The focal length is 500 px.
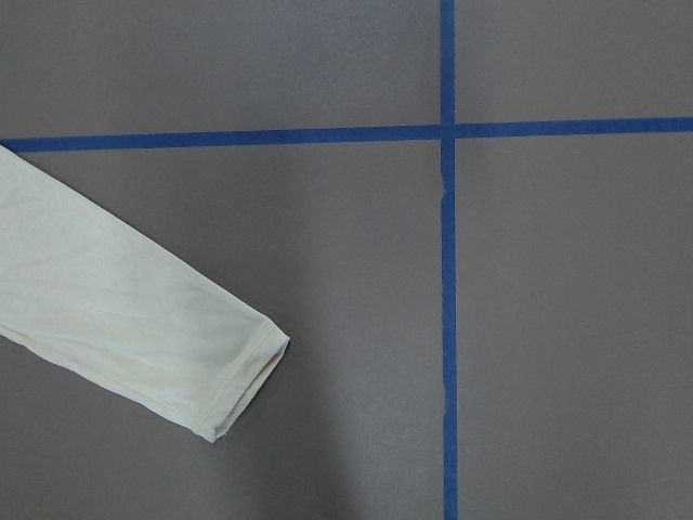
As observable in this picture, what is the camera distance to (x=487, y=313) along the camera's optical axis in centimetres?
35.6

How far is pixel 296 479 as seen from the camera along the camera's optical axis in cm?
36.9

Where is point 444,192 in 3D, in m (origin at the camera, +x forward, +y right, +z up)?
(0.351, 0.068, 0.046)

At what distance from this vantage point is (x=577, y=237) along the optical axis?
0.350 metres

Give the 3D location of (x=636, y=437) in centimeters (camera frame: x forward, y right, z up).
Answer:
(35.9, 20.7, -12.8)

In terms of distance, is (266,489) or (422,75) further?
(266,489)

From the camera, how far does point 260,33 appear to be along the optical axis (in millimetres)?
348

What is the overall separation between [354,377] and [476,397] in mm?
89

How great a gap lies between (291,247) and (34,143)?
0.655 feet

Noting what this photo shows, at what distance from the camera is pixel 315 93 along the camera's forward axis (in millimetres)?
349

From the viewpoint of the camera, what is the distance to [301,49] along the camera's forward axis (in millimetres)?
347

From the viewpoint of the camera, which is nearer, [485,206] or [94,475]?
[485,206]

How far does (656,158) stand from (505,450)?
0.231 metres

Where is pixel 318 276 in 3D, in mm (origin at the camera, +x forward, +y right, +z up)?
(358, -21, -13)

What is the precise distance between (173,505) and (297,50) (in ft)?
1.128

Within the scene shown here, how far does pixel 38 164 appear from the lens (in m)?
0.360

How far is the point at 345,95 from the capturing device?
349mm

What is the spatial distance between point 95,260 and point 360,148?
20.7cm

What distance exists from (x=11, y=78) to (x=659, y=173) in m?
0.461

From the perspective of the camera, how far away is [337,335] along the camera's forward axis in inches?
14.21
